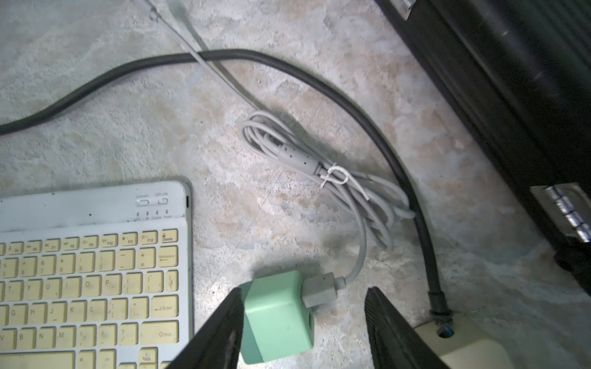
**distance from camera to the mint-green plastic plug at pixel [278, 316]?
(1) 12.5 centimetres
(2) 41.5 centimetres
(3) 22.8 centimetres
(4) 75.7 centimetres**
(1) 12.5 centimetres

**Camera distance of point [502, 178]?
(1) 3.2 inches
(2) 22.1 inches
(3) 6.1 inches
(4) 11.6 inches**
(3) 6.1 inches

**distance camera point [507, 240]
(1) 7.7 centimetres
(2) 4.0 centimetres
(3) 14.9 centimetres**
(3) 14.9 centimetres

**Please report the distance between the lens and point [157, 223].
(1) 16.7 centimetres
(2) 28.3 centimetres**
(1) 16.7 centimetres

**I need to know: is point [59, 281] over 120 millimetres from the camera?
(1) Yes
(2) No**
(1) Yes

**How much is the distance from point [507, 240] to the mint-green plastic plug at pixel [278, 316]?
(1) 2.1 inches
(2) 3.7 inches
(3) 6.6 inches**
(3) 6.6 inches

